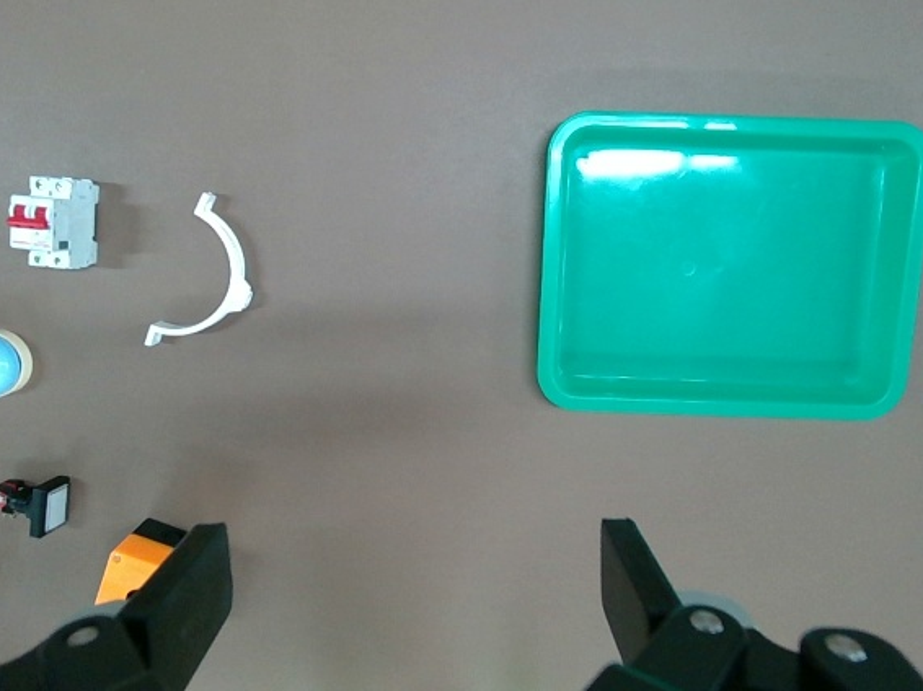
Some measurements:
Width across the green tray, please. Give it in centimeters. No need to be exact. Say it as you would aloud.
thirty-three centimetres
please estimate depth for the green tray
Give it in centimeters. No need to be exact. Say it as you would aloud.
fifty-seven centimetres
